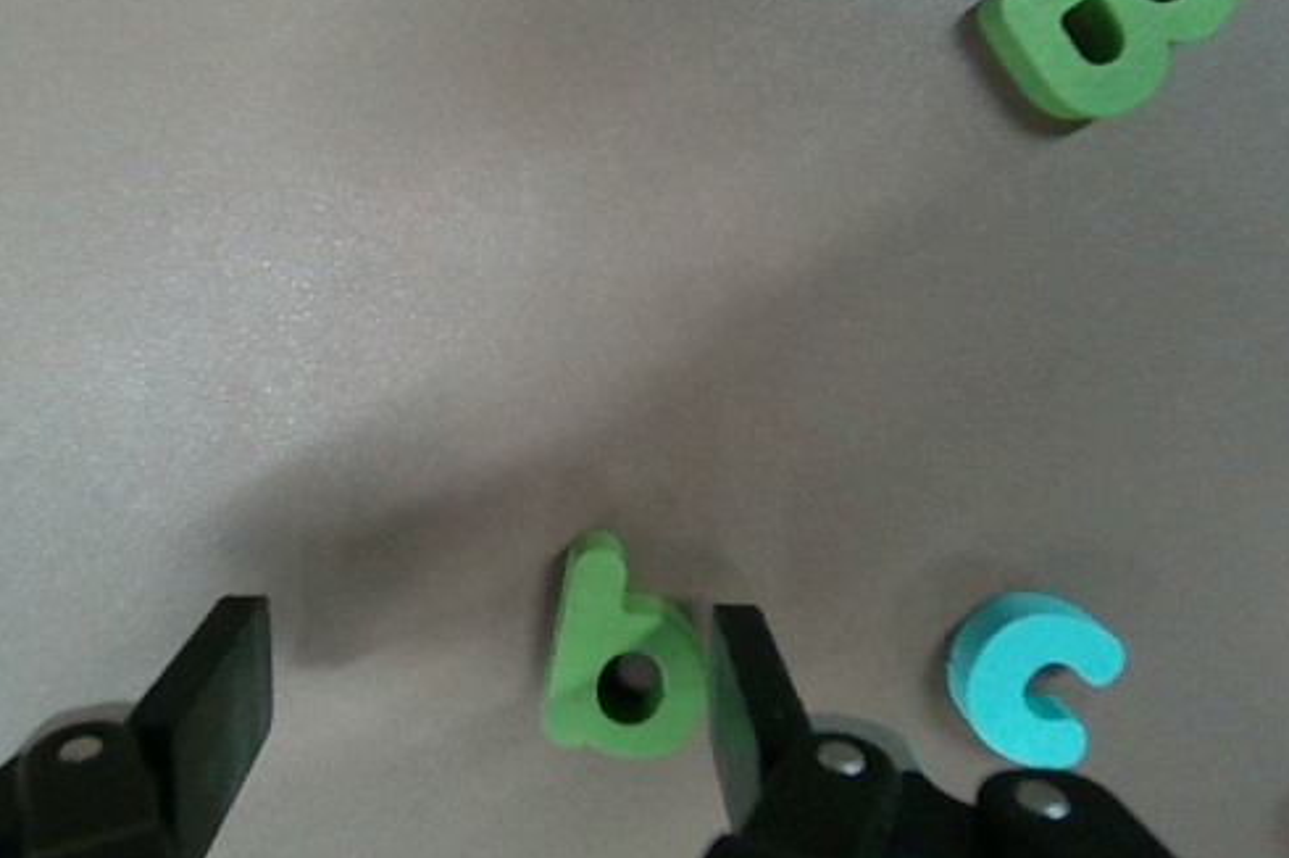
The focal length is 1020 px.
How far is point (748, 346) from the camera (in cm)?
15.8
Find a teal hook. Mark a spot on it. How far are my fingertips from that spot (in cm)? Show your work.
Where the fingertips would meet: pixel (488, 673), depth ≈ 16.4 cm
Teal hook: pixel (1032, 675), depth ≈ 16.4 cm
Forward = object depth − fingertip depth = 16.4 − 16.4 = 0.0 cm
Right of the fingertips ≈ 8.8 cm
Down from the fingertips ≈ 0.0 cm
Distance = √(forward² + right² + down²) = √(0.0² + 8.8² + 0.0²) = 8.8 cm
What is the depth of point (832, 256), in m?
0.156
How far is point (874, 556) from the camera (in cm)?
16.2
